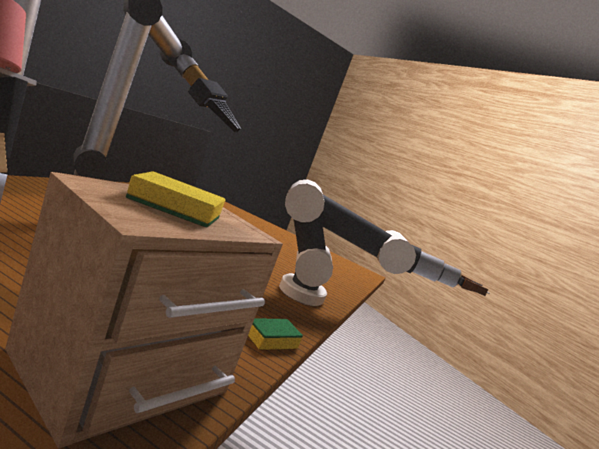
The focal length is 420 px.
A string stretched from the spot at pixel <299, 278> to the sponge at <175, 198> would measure 65.0 centimetres.
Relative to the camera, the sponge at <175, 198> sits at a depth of 54.2 centimetres.
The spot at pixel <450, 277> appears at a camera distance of 118.6 centimetres.
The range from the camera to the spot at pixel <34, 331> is 52.6 centimetres.
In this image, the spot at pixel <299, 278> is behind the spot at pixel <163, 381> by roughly 61.5 centimetres.
